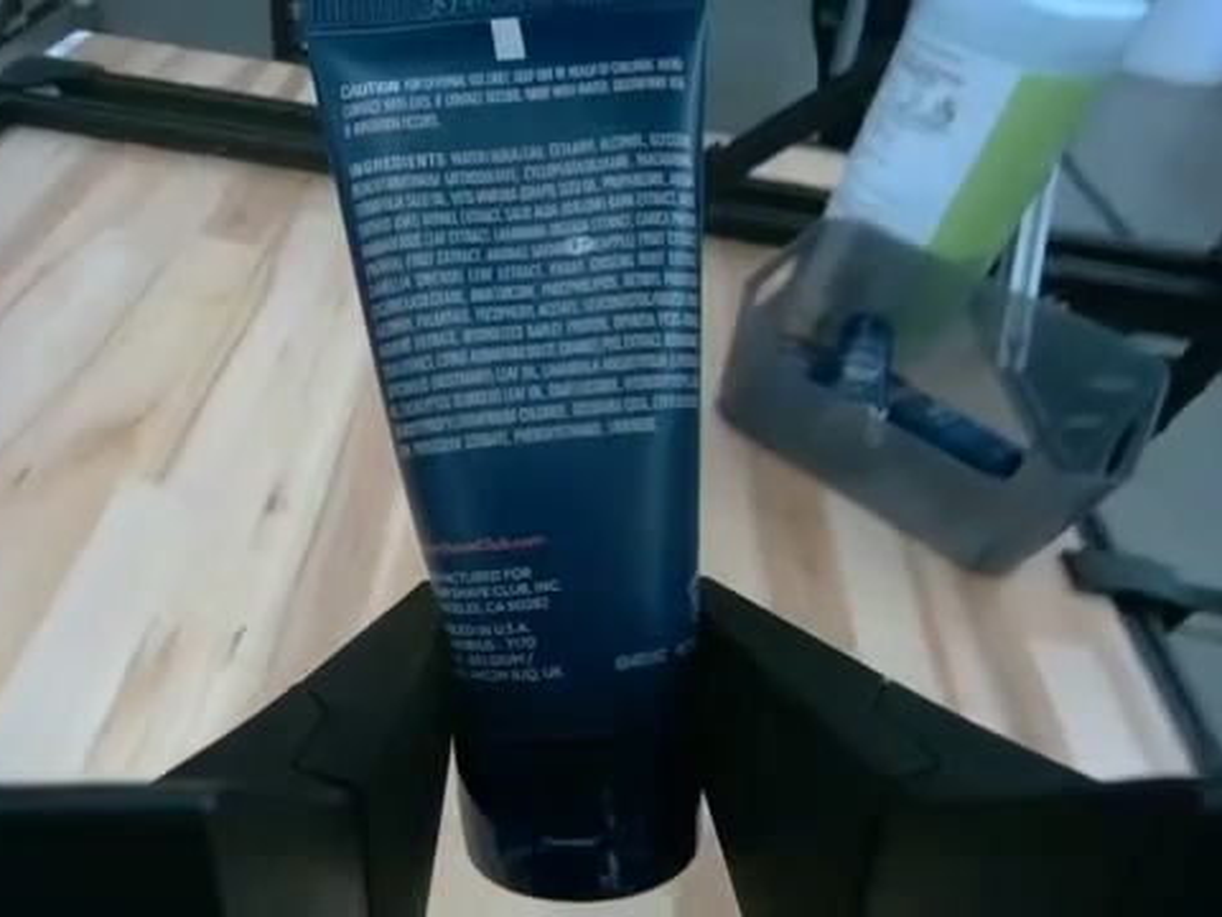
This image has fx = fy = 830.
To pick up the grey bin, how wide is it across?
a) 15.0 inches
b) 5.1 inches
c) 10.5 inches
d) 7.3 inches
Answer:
d)
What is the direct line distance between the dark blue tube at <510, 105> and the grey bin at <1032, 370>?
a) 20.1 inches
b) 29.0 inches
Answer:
a)
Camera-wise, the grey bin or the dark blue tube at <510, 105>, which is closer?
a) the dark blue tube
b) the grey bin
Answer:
a)
